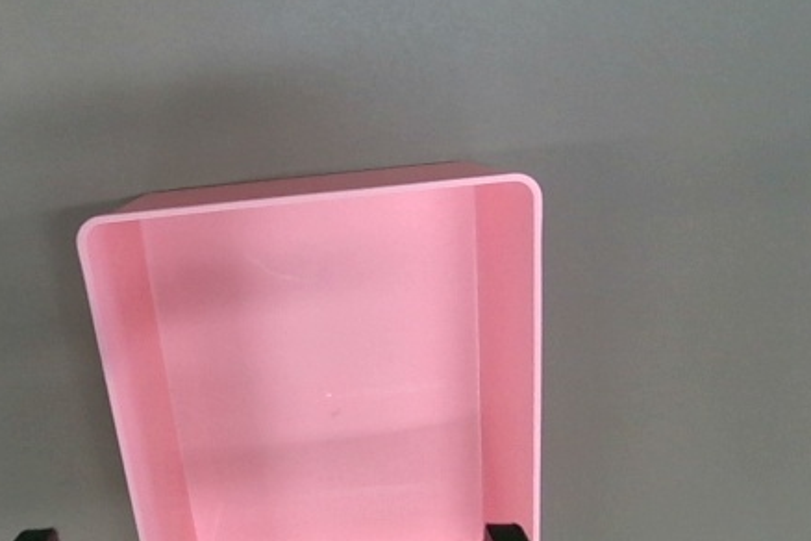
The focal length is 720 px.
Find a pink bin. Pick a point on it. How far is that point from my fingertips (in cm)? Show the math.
Where the fingertips would meet: at (273, 538), depth ≈ 16.4 cm
Pink bin: at (319, 343), depth ≈ 49.7 cm
Ahead = object depth − fingertip depth = 49.7 − 16.4 = 33.3 cm
Right of the fingertips ≈ 1.0 cm
Down from the fingertips ≈ -1.4 cm
Distance = √(ahead² + right² + down²) = √(33.3² + 1.0² + (-1.4)²) = 33.3 cm
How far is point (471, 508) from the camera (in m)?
0.55
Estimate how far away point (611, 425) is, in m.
0.53
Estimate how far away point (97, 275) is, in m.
0.39
